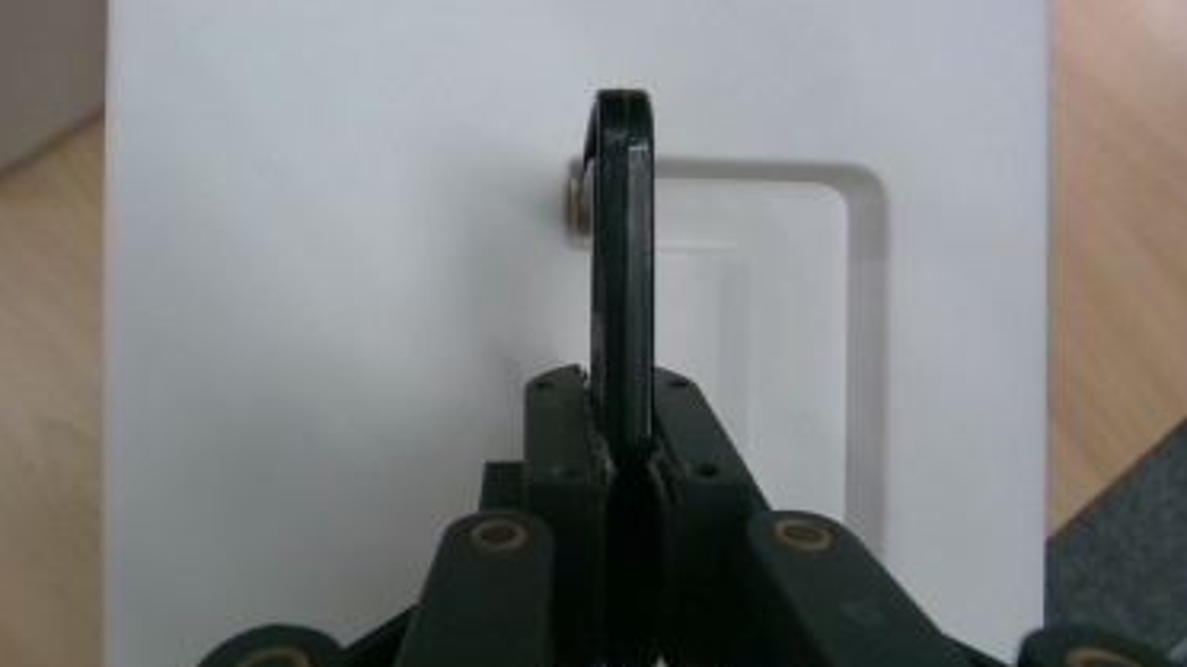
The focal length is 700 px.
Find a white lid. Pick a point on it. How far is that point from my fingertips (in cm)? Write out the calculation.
Where the fingertips would meet: pixel (599, 423), depth ~ 11.2 cm
White lid: pixel (346, 320), depth ~ 14.5 cm
Ahead = object depth - fingertip depth = 14.5 - 11.2 = 3.3 cm
Right of the fingertips ~ -5.0 cm
Down from the fingertips ~ -1.9 cm
Distance = sqrt(ahead**2 + right**2 + down**2) = sqrt(3.3**2 + (-5.0)**2 + (-1.9)**2) = 6.3 cm
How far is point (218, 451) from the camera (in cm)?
14.1
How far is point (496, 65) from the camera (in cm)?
15.1
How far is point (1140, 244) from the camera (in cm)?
24.4
